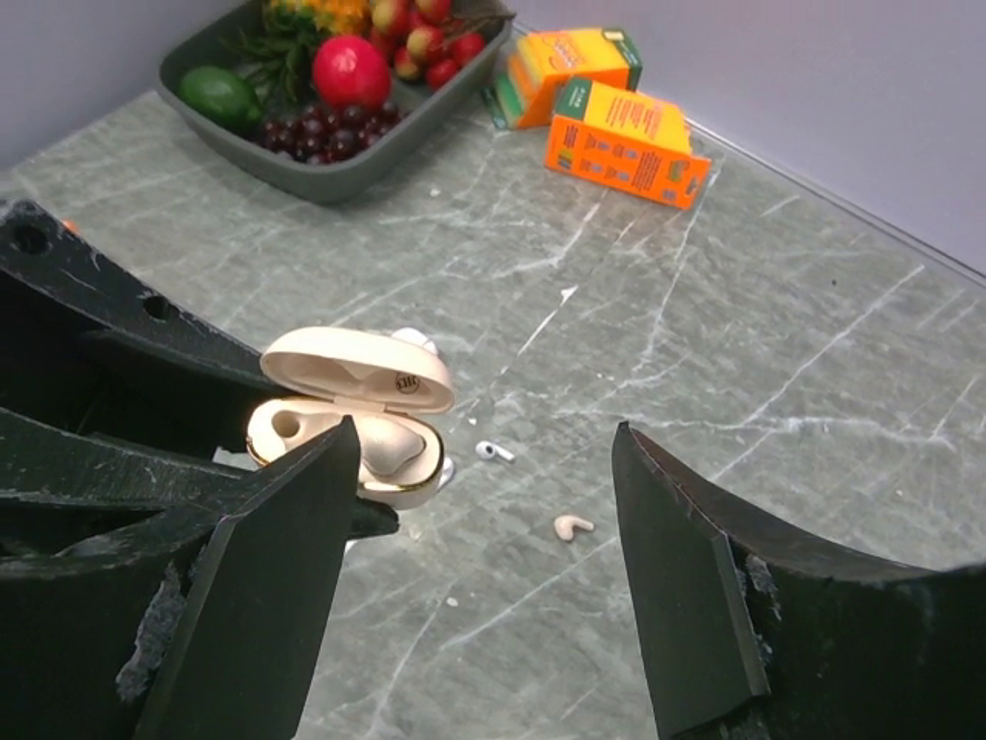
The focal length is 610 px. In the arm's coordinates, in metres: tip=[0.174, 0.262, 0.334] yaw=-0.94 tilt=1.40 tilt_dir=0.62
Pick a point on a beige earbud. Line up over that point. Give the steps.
Beige earbud: pixel (389, 443)
Where the gripper would land: (468, 621)
Error right in the image ~ -0.024 m
Error up in the image ~ 0.005 m
Image right, in the arm's axes = (cos(yaw), sin(yaw)) = (cos(-0.94), sin(-0.94)) = (0.590, -0.808)
Image up, in the arm's axes = (-sin(yaw), cos(yaw)) = (0.808, 0.590)
Move = error right * image right + error up * image up = -0.024 * (0.590, -0.808) + 0.005 * (0.808, 0.590) = (-0.010, 0.022) m
New position = tip + move = (0.174, 0.262) + (-0.010, 0.022) = (0.164, 0.284) m
Length of the move = sqrt((-0.010)**2 + 0.022**2) = 0.024 m
Lined up to begin with (within 0.02 m)? 0.024 >= 0.02, so no
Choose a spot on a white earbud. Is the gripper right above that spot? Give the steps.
White earbud: pixel (487, 450)
Where the gripper would land: (468, 621)
Error right in the image ~ 0.010 m
Error up in the image ~ 0.128 m
Image right, in the arm's axes = (cos(yaw), sin(yaw)) = (cos(-0.94), sin(-0.94)) = (0.590, -0.808)
Image up, in the arm's axes = (-sin(yaw), cos(yaw)) = (0.808, 0.590)
Move = error right * image right + error up * image up = 0.010 * (0.590, -0.808) + 0.128 * (0.808, 0.590) = (0.109, 0.067) m
New position = tip + move = (0.174, 0.262) + (0.109, 0.067) = (0.283, 0.329) m
Length of the move = sqrt(0.109**2 + 0.067**2) = 0.128 m
Lined up (within 0.02 m)? 0.128 >= 0.02, so no
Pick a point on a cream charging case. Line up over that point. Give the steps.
Cream charging case: pixel (375, 378)
Where the gripper would land: (468, 621)
Error right in the image ~ -0.031 m
Error up in the image ~ 0.024 m
Image right, in the arm's axes = (cos(yaw), sin(yaw)) = (cos(-0.94), sin(-0.94)) = (0.590, -0.808)
Image up, in the arm's axes = (-sin(yaw), cos(yaw)) = (0.808, 0.590)
Move = error right * image right + error up * image up = -0.031 * (0.590, -0.808) + 0.024 * (0.808, 0.590) = (0.001, 0.039) m
New position = tip + move = (0.174, 0.262) + (0.001, 0.039) = (0.175, 0.301) m
Length of the move = sqrt(0.001**2 + 0.039**2) = 0.039 m
Lined up to begin with (within 0.02 m)? 0.039 >= 0.02, so no
